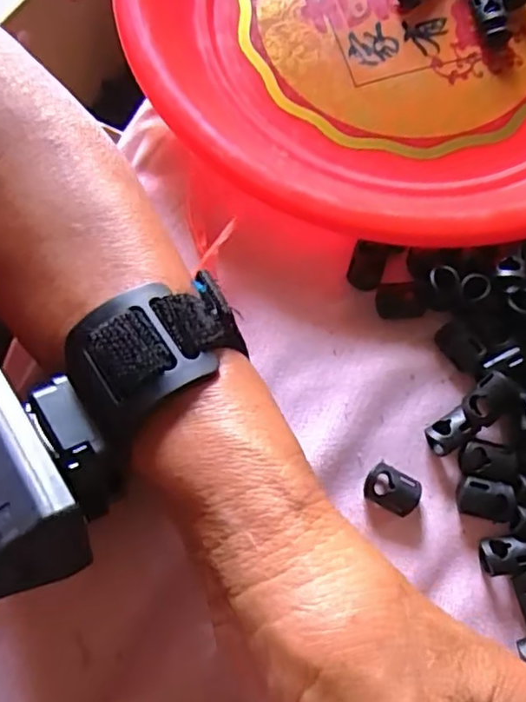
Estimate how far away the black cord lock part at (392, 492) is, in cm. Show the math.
Edge pixels: (366, 475), (419, 504)
True span ≈ 2.2 cm
Span in pixels = √((419 - 366)² + (504 - 475)²) = 60 px
Focal length ≈ 600 px
Depth = focal length · true span / span in pixels = 600 · 2.2 / 60 = 22.0 cm
